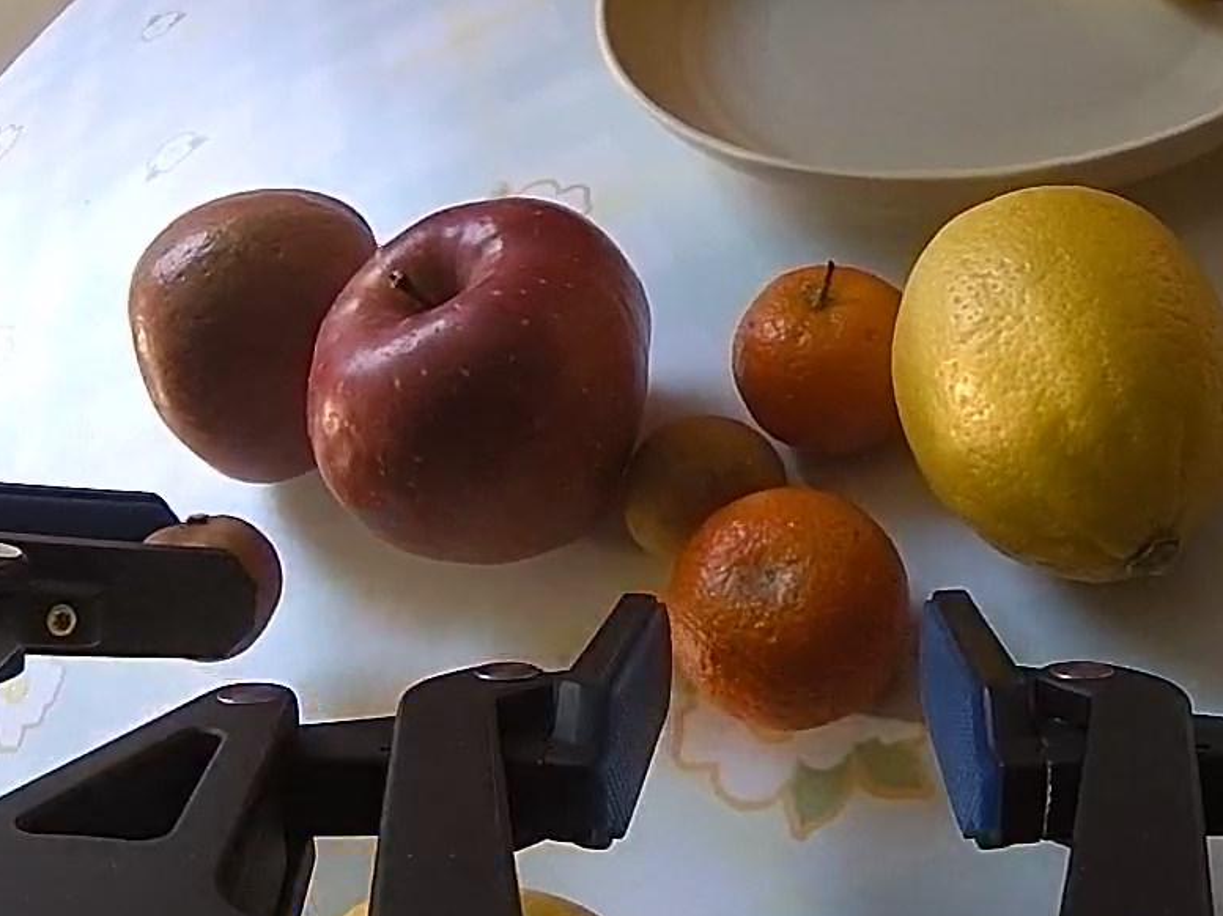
Pretend the robot grabs the red apple and brings it to the lemon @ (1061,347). Does the gripper carry it left or right in the frame?
=> Right
In the photo, is the plate @ (973,41) further right or further left than the red apple?
=> Right
So to get the plate @ (973,41) to the red apple, are we moving it closer to the camera or farther from the camera?
=> Closer
Is the red apple too broad to fit between fingers with a 0.9 inches opening? Return a boolean.
=> True
The plate @ (973,41) is the goal; which way does the lemon move relative to the camera: farther or closer?
=> Farther
On the screen, to get to the plate @ (973,41), which vertical direction does the red apple need to take?
=> Up
with the lemon as reference, is the plate @ (973,41) up or down in the image
=> Up
